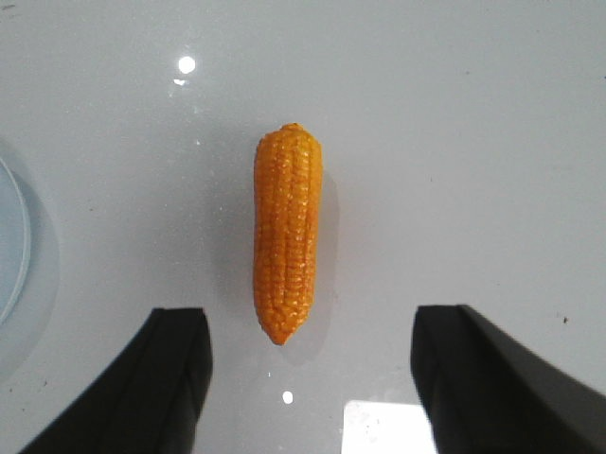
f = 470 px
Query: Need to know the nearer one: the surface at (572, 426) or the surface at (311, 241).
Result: surface at (572, 426)
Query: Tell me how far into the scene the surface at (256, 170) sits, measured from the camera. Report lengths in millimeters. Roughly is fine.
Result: 295
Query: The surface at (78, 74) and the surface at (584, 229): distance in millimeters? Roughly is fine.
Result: 376
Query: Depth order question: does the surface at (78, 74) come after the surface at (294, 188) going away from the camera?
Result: yes
